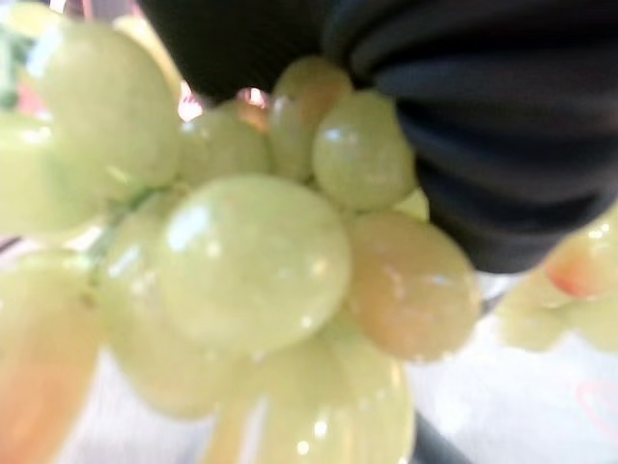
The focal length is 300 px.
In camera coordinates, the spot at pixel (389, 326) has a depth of 7.4cm.
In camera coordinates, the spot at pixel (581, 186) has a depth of 5.2cm.
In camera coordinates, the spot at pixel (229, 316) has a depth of 6.7cm.
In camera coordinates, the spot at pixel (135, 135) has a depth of 7.9cm.
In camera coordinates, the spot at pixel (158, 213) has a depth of 8.7cm.
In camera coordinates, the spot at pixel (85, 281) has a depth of 8.2cm.
